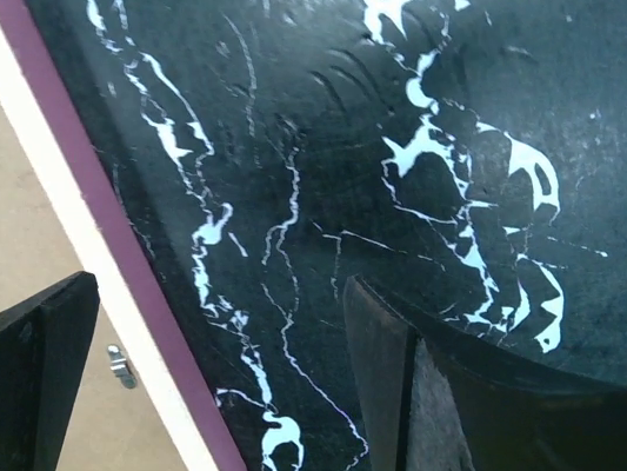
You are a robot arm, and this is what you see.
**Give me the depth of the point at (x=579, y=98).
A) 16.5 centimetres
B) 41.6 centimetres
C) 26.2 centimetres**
A

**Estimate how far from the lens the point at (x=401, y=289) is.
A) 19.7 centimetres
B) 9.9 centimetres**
A

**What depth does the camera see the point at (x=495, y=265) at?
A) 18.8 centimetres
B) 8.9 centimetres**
A

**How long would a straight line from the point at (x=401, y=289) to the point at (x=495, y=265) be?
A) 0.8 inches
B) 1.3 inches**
B

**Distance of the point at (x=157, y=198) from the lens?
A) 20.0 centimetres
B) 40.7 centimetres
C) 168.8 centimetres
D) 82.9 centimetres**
A

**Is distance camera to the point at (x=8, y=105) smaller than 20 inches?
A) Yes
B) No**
A

